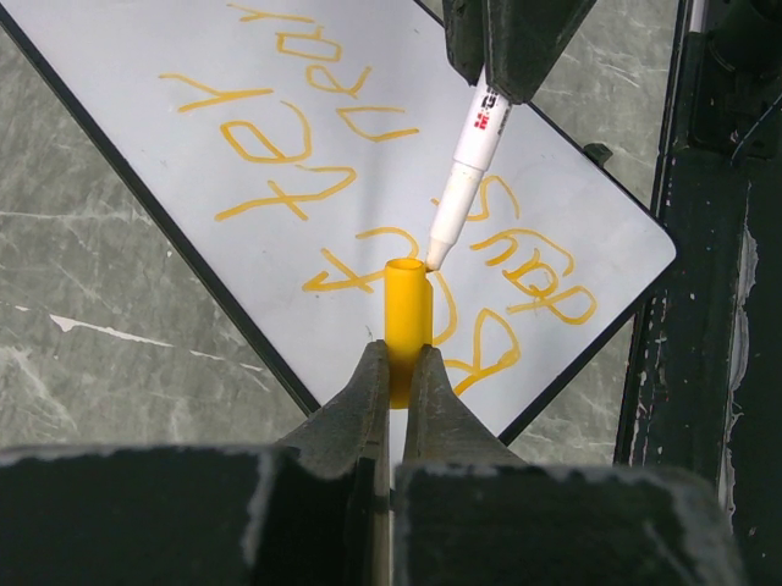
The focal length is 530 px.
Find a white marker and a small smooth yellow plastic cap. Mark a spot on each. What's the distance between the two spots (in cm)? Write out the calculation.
White marker: pixel (489, 109), depth ≈ 12.6 cm
Small smooth yellow plastic cap: pixel (406, 286), depth ≈ 13.2 cm
Gap across the image ≈ 4.7 cm
Depth gap = 13.2 - 12.6 = 0.6 cm
Total distance = √(gap across the image² + depth gap²) = √(4.7² + 0.6²) = 4.7 cm
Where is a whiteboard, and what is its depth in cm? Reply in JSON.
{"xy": [273, 109], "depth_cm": 28.9}
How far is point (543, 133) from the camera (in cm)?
39.3
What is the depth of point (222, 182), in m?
0.245
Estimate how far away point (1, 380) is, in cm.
38.5
